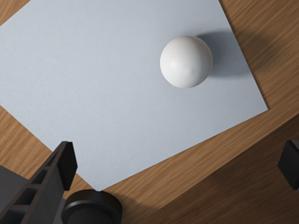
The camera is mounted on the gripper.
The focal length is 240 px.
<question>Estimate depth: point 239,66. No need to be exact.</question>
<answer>0.25 m</answer>
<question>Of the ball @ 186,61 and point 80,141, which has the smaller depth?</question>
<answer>The ball @ 186,61</answer>
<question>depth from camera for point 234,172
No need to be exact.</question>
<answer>1.31 m</answer>
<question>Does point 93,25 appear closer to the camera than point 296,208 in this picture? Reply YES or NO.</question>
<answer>YES</answer>
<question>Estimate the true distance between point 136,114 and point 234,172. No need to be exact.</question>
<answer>1.18 m</answer>
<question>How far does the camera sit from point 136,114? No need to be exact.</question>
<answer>0.28 m</answer>
